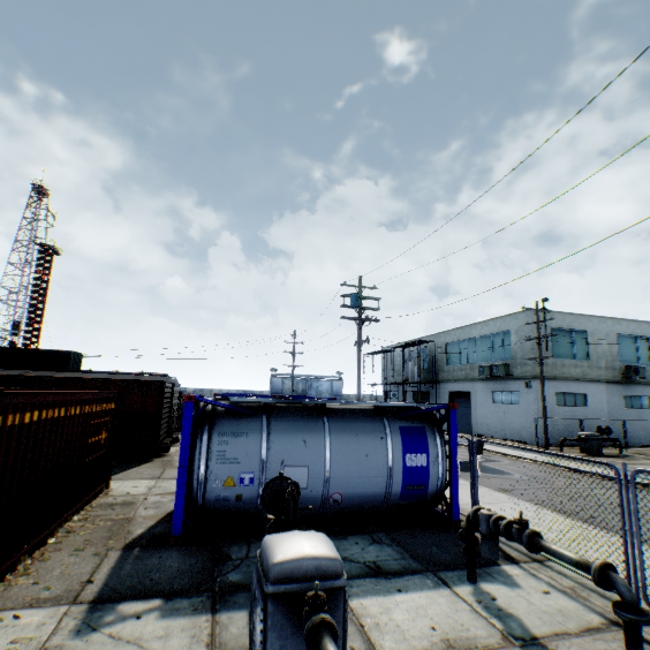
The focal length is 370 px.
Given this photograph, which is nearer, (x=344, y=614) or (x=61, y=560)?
(x=344, y=614)

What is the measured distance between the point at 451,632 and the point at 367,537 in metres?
3.39

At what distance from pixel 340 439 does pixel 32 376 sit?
47.9 ft

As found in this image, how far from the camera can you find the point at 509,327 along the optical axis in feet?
97.2

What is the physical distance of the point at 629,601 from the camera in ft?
13.4

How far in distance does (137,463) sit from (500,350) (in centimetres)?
2730

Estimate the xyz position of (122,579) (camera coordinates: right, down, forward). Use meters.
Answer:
(-3.37, 4.26, 5.98)

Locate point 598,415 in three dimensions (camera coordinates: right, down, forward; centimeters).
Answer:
(2054, 694, 2805)

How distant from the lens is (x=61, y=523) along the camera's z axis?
794cm

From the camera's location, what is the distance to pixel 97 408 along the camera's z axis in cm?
978

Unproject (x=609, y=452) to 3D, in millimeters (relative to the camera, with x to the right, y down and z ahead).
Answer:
(19180, 8736, 25209)

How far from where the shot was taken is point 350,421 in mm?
9318

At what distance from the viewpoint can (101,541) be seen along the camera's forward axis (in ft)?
24.4

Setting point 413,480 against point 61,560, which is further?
point 413,480

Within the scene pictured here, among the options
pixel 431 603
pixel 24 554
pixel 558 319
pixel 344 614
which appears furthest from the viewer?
pixel 558 319

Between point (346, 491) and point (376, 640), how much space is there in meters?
4.04

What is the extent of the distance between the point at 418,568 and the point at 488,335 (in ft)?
93.3

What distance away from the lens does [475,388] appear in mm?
33085

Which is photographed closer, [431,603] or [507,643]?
[507,643]

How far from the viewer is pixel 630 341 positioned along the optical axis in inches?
1194

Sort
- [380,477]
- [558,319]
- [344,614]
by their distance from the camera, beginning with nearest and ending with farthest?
[344,614]
[380,477]
[558,319]

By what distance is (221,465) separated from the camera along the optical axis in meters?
8.06

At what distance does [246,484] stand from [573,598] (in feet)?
20.6
